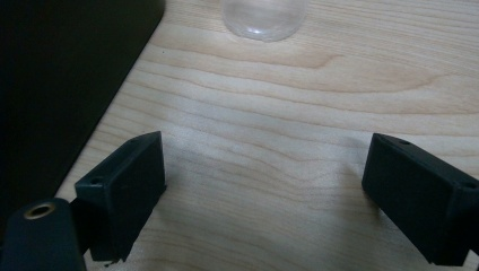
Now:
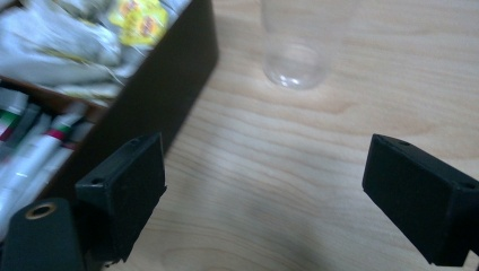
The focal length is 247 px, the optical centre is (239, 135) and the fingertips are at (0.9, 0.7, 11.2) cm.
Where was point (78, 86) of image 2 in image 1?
out of view
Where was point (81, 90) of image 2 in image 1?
out of view
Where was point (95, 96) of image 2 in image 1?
out of view
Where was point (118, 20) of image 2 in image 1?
out of view
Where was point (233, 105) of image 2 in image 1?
[184, 65]
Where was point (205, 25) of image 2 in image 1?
out of view
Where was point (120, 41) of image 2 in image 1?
out of view
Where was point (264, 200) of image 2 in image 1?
[228, 185]
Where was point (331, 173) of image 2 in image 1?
[314, 142]
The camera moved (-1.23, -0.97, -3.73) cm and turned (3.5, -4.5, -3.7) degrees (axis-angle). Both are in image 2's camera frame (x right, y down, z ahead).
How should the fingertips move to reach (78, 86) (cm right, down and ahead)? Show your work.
Same point in image 1: out of view, so can't triangulate
Depth ~ 12.5 cm
Right of the camera = (x - centre x) * depth / focal length = (78 - 239) * 12.5 / 247 = -8.1 cm
Down from the camera = (y - centre y) * depth / focal length = (86 - 135) * 12.5 / 247 = -2.5 cm
From the fingertips = (right, down, depth) - fingertips = (-8.1, -2.5, 12.5) - (0.9, 0.7, 11.2) = (-9.0, -3.2, 1.3) cm
Between the fingers? no
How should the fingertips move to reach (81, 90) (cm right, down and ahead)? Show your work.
Same point in image 1: out of view, so can't triangulate
Depth ~ 12.3 cm
Right of the camera = (x - centre x) * depth / focal length = (81 - 239) * 12.3 / 247 = -7.9 cm
Down from the camera = (y - centre y) * depth / focal length = (90 - 135) * 12.3 / 247 = -2.2 cm
From the fingertips = (right, down, depth) - fingertips = (-7.9, -2.2, 12.3) - (0.9, 0.7, 11.2) = (-8.8, -2.9, 1.1) cm
Between the fingers? no
